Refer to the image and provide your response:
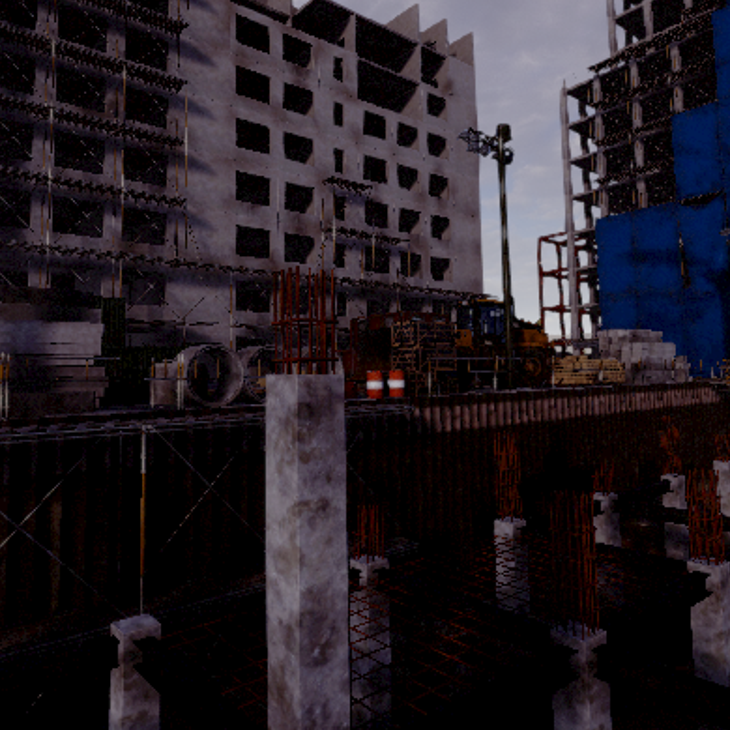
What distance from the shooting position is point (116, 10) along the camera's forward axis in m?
36.7

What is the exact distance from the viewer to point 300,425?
6.03 meters

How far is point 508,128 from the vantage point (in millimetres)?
24762

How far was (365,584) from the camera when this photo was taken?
1303 cm

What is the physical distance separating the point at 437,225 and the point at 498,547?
153 ft

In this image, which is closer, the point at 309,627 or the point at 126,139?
the point at 309,627

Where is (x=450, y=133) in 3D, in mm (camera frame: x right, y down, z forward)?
(8429, -22966, 57506)

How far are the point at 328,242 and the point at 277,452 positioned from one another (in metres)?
42.9

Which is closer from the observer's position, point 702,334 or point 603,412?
point 603,412

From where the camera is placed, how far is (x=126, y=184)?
37.5 m

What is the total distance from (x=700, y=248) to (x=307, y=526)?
55999mm

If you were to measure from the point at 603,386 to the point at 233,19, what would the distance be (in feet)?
120

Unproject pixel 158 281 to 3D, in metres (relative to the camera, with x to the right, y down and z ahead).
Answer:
(-14.37, -5.92, 41.37)

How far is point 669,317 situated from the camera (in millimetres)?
54310

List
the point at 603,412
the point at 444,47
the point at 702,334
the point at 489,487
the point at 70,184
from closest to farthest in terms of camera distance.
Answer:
the point at 489,487 → the point at 603,412 → the point at 70,184 → the point at 702,334 → the point at 444,47

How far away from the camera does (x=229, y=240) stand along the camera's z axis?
42116 millimetres

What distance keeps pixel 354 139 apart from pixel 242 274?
1651 cm

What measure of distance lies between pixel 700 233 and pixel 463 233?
20.9 metres

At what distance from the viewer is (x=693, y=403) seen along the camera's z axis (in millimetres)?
34327

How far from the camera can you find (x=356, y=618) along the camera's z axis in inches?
523

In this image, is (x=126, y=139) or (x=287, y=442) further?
(x=126, y=139)

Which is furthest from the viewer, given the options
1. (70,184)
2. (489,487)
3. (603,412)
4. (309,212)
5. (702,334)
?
(702,334)

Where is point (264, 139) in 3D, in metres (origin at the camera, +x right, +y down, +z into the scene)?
(-8.21, -18.64, 47.90)
